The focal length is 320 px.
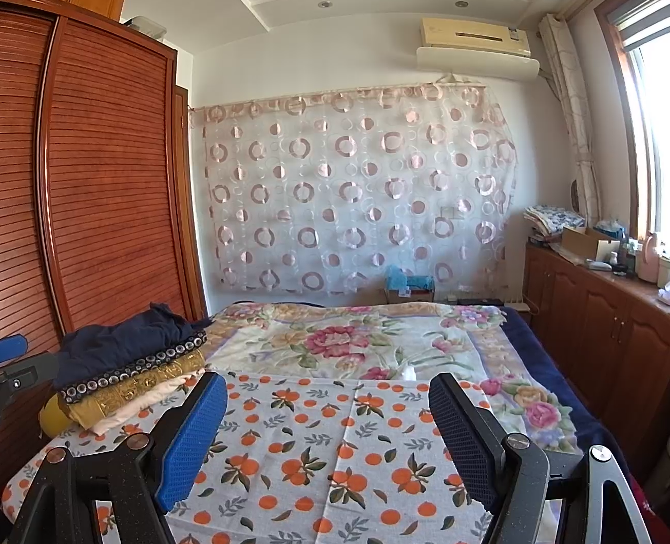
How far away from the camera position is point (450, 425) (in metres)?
0.101

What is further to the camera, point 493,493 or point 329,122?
point 329,122

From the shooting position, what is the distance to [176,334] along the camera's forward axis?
0.488 m

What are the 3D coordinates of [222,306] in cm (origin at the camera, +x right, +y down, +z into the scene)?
(-88.6, 26.0, 241.2)

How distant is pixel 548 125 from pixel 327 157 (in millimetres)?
1637

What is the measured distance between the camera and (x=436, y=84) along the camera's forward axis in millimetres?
1845

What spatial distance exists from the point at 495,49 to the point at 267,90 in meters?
1.625

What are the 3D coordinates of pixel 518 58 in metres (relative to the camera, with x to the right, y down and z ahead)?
(1.184, -1.407, 1.480)

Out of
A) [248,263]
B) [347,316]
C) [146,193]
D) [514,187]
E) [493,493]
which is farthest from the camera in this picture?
[248,263]

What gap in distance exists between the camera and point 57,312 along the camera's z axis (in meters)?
0.657

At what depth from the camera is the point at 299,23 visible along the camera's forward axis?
1889 mm

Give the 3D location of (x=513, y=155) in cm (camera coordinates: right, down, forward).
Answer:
(121.7, -82.0, 186.2)

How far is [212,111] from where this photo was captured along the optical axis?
2.095 m

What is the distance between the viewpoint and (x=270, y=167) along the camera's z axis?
213.0cm

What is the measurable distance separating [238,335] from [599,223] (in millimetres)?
2016

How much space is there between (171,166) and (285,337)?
0.912 metres

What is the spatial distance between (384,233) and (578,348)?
1416 mm

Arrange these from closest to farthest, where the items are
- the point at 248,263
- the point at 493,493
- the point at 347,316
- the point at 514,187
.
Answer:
the point at 493,493
the point at 347,316
the point at 514,187
the point at 248,263

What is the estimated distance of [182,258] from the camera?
1361mm

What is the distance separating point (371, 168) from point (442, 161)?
0.480 m

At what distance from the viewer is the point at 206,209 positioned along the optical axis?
225.2 centimetres

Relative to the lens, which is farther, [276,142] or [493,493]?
[276,142]

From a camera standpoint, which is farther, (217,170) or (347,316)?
(217,170)
